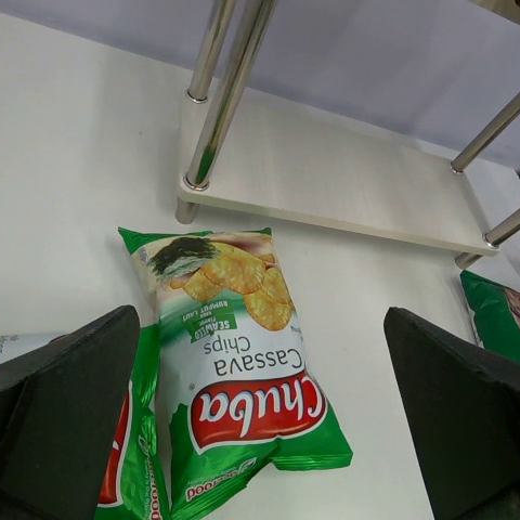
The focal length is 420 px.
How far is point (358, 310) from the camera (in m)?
0.56
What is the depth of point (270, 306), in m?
0.41
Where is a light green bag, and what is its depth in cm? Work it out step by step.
Position in the image: (236, 358)
Edges: (215, 233), (259, 470)
Size in the image = √((259 - 215)² + (470 - 233)²) = 241 px
Physical size ≈ 22.5 cm
Distance = focal length · physical size / size in the image = 420 · 22.5 / 241 = 39.2 cm
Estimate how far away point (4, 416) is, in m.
0.07
